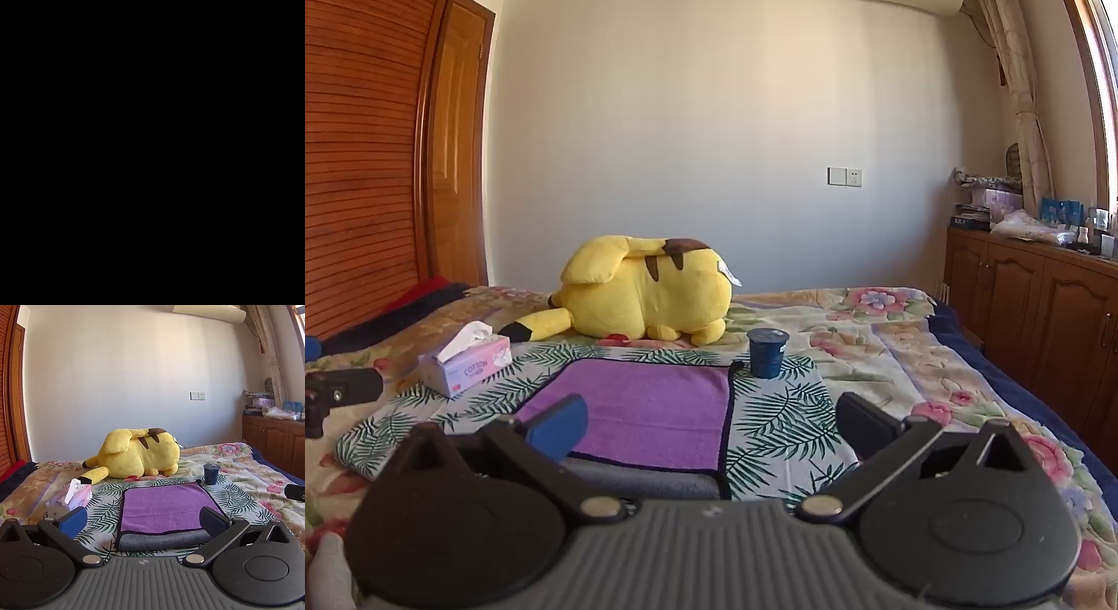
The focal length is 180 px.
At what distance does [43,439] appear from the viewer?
166.2 cm

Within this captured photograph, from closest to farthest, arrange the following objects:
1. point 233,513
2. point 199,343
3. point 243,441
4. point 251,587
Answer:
point 251,587
point 233,513
point 199,343
point 243,441

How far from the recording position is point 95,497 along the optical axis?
564 millimetres

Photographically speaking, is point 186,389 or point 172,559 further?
point 186,389

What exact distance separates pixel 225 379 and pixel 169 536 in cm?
191.8

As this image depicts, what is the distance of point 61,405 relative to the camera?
1597 millimetres

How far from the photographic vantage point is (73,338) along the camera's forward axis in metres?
1.411

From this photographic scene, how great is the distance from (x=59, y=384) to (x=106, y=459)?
53.16 inches

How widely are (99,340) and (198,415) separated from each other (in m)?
1.330

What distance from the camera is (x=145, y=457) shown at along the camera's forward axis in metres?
0.789

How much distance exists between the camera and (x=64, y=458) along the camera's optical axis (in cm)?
175.3

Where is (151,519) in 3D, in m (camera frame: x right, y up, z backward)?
(-0.001, -0.162, -0.438)

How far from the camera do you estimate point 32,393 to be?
150.2 cm

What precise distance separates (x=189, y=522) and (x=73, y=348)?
6.272 ft

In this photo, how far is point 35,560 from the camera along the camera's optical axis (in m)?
0.049

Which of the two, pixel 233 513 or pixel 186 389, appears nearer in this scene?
pixel 233 513

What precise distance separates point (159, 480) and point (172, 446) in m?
0.187

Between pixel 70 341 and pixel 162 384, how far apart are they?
43.79 inches

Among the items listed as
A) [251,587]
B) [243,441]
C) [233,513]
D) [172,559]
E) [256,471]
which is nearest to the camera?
[251,587]

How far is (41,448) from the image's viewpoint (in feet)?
5.524

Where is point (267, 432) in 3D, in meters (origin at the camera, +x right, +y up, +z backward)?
(1.141, 0.267, -1.449)

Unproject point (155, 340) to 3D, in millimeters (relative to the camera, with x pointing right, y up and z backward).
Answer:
(43, 1240, -1541)
